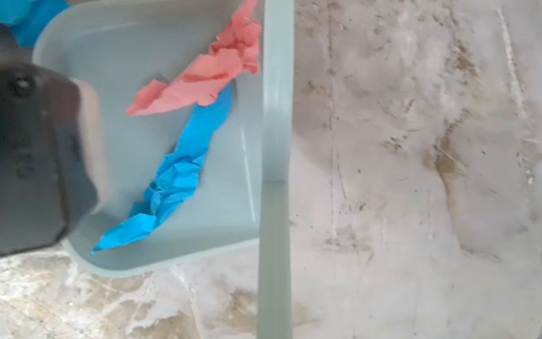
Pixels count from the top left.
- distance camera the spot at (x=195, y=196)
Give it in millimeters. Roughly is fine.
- Depth: 245 mm.
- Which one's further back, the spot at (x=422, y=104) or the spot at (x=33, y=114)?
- The more distant is the spot at (x=422, y=104).
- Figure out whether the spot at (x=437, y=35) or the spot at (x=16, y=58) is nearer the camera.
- The spot at (x=16, y=58) is in front.
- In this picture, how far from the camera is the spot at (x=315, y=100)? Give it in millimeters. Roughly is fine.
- It's roughly 257 mm from the lens.
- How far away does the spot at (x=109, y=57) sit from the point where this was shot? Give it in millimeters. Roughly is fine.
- Roughly 225 mm from the viewpoint.
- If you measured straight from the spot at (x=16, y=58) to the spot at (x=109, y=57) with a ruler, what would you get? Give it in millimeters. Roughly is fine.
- approx 46 mm
